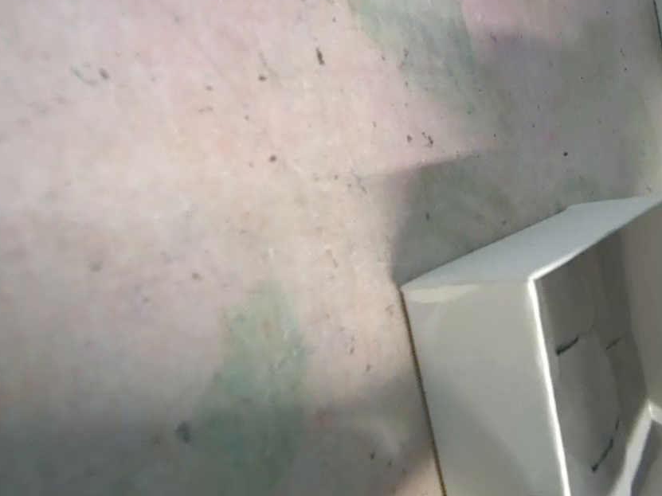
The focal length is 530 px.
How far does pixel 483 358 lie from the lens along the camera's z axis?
3.75 inches

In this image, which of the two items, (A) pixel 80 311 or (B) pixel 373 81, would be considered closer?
(A) pixel 80 311

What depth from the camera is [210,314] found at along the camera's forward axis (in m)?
0.088

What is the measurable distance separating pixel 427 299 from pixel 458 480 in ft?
0.113

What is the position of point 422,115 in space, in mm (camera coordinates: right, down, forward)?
(20, -27, 113)

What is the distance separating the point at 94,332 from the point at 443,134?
7.2cm

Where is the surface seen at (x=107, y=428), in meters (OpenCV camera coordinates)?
(-0.026, 0.021, 0.081)

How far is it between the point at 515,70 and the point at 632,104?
0.244 ft

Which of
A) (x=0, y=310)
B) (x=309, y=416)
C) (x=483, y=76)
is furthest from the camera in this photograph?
(x=483, y=76)

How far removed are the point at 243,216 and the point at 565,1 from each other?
12.1cm

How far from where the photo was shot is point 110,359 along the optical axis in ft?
0.267

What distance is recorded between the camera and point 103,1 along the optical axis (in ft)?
0.266

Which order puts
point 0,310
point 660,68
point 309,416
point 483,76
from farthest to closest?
point 660,68 > point 483,76 > point 309,416 > point 0,310

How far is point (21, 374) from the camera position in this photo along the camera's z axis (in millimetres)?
77

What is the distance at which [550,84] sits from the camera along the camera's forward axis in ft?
0.467

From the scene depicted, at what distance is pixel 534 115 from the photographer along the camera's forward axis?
13.7 centimetres

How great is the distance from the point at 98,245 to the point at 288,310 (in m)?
0.028

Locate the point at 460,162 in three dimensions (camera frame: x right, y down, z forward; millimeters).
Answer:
(30, -18, 119)

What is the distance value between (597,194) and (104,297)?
13.8 cm

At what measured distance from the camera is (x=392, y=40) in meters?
0.108

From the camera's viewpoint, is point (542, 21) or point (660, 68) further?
point (660, 68)

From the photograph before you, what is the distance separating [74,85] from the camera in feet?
0.260

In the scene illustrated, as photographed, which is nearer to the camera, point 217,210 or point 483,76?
point 217,210
